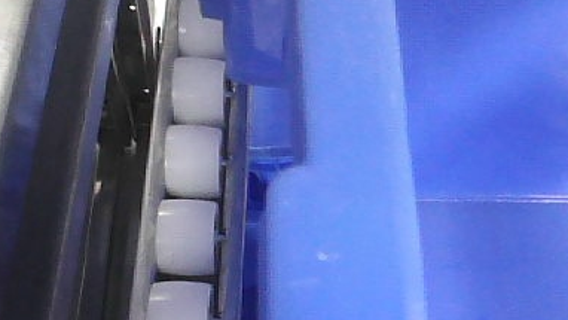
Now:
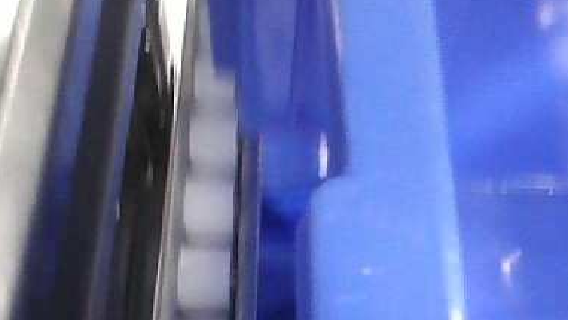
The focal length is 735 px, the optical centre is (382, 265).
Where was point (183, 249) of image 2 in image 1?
[160, 196]
